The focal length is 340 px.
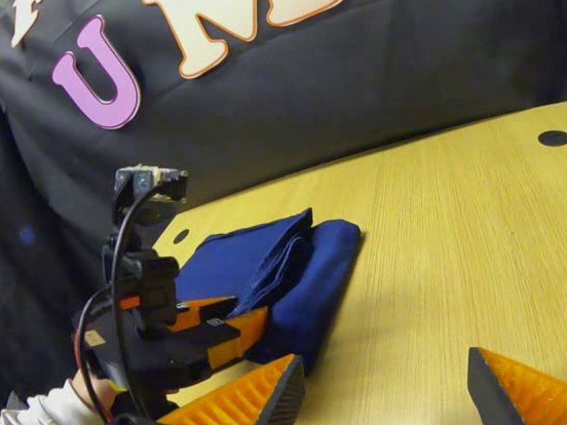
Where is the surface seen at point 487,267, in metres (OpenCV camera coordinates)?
(0.217, 0.069, 0.302)

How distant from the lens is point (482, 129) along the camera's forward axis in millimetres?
518

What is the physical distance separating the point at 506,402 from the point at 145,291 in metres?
0.23

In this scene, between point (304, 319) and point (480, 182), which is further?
point (480, 182)

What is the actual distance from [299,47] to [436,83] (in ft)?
0.86

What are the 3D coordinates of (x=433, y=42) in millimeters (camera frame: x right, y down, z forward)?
(237, -346, 463)

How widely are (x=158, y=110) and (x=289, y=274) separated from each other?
0.56 metres

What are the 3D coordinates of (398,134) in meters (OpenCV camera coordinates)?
(0.219, -0.177, 0.606)

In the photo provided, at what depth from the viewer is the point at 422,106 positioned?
1.799 feet

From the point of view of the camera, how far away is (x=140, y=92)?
67.3cm

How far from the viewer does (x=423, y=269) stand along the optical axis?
353mm

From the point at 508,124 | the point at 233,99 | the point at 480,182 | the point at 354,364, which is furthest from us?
the point at 233,99

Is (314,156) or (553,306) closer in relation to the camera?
(553,306)

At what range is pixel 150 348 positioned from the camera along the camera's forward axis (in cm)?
21.5

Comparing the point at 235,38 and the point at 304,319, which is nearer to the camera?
the point at 304,319

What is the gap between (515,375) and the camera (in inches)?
3.67

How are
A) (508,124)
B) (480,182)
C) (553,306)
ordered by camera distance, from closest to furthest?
(553,306) → (480,182) → (508,124)

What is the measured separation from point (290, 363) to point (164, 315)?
5.18 inches

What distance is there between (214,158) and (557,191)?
702 mm

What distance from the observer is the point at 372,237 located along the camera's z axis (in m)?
0.45

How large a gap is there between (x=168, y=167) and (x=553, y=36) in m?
0.94

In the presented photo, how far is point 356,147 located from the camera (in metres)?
0.65

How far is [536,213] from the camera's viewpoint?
0.32m
